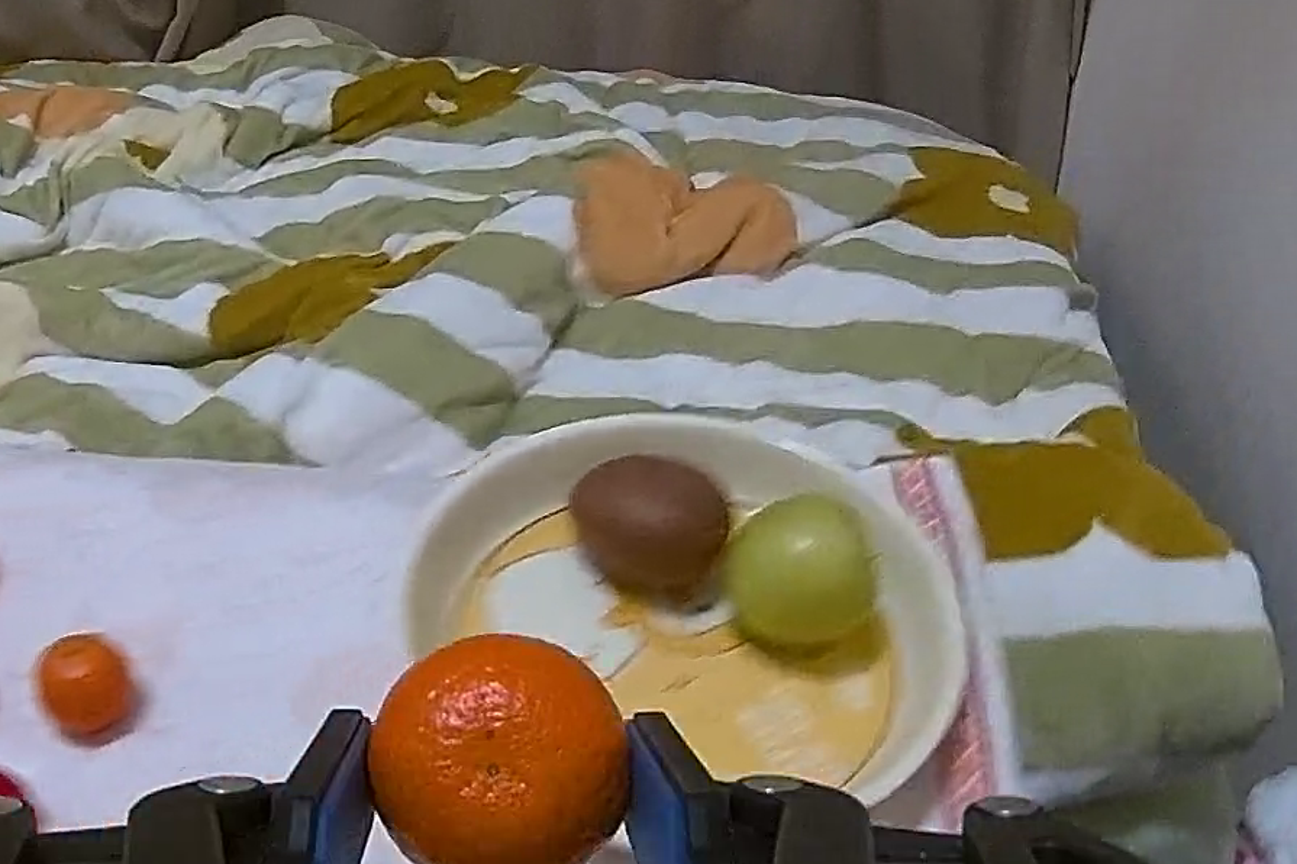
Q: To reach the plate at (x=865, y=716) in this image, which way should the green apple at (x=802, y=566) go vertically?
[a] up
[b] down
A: [b]
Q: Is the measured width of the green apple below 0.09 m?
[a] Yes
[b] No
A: [a]
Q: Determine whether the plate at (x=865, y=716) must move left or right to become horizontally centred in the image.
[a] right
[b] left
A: [b]
